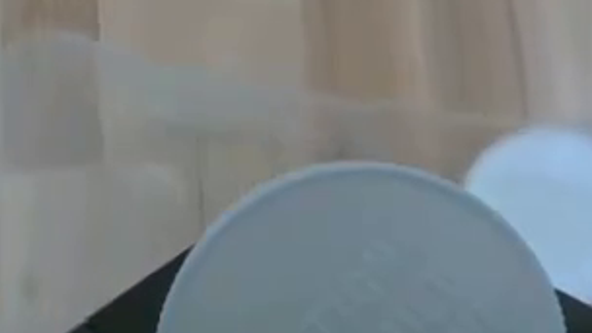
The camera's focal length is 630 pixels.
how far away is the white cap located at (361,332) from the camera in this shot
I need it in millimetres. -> approximately 67 millimetres
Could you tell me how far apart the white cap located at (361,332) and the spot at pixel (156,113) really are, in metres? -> approximately 0.200 metres
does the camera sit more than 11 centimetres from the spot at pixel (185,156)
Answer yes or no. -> yes
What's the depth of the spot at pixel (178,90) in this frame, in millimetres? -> approximately 252 millimetres
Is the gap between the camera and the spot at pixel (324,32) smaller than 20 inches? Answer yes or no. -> yes
